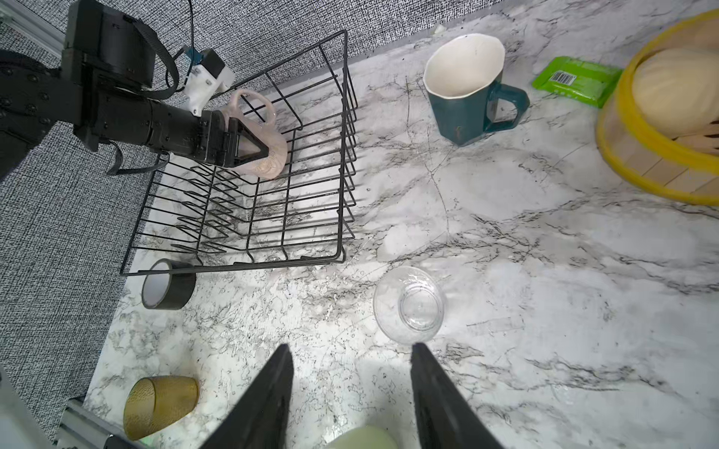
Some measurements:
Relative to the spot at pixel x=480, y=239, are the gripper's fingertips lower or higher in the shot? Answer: lower
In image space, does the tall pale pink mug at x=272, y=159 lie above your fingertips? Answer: yes
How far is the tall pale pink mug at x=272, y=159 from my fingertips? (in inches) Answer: 14.8
